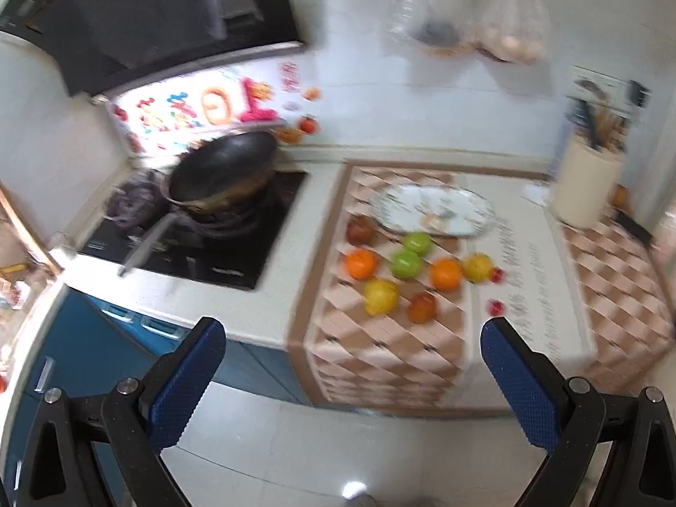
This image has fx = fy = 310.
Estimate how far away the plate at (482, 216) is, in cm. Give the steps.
True span ≈ 29.3 cm
Opposite edges: (370, 205), (494, 214)
Span in pixels = √((494 - 370)² + (214 - 205)²) = 124 px
Distance from the camera = focal length · true span / span in pixels = 310 · 29.3 / 124 = 73.2 cm
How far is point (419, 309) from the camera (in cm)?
50.3
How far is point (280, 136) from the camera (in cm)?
89.9
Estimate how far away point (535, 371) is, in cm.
7.2
